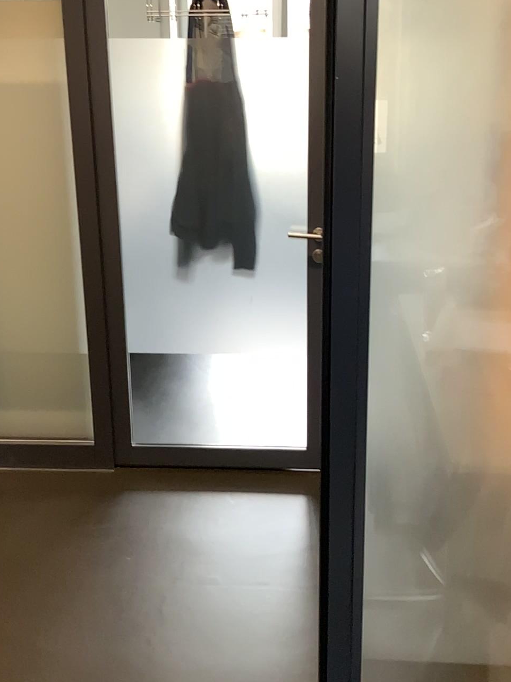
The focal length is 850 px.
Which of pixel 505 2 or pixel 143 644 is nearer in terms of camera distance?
pixel 505 2

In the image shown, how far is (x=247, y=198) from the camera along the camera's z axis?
131 inches

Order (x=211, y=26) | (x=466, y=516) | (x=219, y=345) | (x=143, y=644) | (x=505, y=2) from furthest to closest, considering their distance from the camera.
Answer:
(x=219, y=345), (x=211, y=26), (x=143, y=644), (x=466, y=516), (x=505, y=2)

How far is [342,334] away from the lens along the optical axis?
56.4 inches

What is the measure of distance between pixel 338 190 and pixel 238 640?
5.38 ft

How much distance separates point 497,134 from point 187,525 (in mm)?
2194

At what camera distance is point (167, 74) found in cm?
320

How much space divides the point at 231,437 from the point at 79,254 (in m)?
1.06

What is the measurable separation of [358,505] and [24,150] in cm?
238

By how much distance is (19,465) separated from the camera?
145 inches

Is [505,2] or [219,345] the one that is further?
[219,345]

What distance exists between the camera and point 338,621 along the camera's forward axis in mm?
1614

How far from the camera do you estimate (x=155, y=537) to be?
3.10 meters

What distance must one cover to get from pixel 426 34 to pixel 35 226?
8.06 ft

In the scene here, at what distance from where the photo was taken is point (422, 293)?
1459 mm

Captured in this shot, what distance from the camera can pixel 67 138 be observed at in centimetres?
333

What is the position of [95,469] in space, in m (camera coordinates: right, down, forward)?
(-0.68, 0.55, 3.65)

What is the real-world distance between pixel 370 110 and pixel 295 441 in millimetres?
2450

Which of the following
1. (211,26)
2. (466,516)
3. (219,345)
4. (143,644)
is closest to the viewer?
(466,516)

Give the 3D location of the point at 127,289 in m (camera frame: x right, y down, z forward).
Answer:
(-0.52, -0.21, 3.44)

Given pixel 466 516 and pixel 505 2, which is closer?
pixel 505 2

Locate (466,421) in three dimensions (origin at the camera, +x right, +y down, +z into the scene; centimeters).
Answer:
(53, 20, 212)

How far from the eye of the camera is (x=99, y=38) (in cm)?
315
